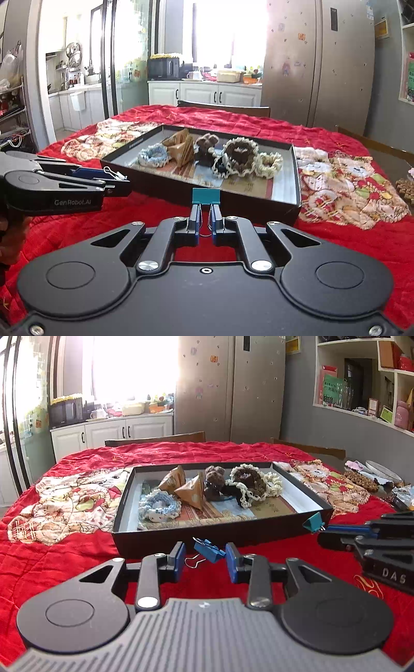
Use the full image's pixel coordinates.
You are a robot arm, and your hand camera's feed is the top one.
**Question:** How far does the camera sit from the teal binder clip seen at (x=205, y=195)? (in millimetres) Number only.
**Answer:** 161

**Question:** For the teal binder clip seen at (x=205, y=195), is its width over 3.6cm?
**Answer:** No.

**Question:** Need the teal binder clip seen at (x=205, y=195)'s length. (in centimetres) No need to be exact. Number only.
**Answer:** 2

